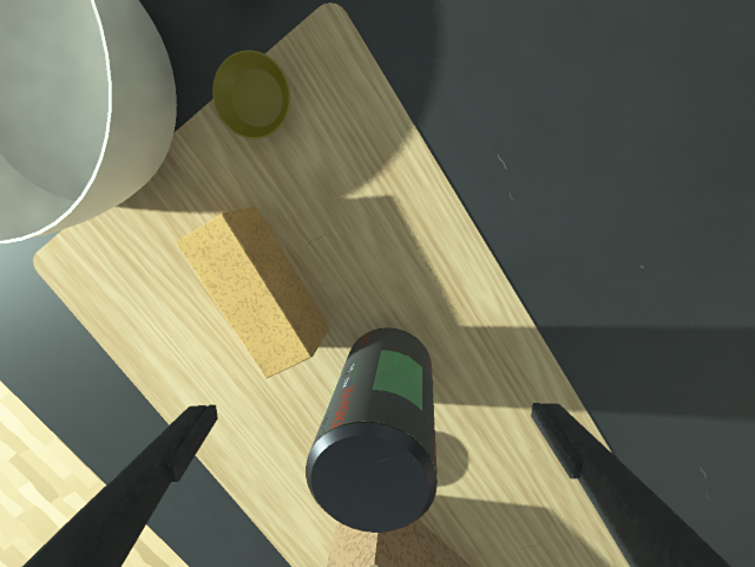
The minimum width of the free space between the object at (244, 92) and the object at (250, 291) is 4.5 cm.
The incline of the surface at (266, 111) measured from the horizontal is 0 deg.
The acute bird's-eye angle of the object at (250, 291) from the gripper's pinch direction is 61 deg.
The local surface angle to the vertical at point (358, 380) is 0 deg.
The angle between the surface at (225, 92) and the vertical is 42 deg.
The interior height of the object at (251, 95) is 0.9 cm.
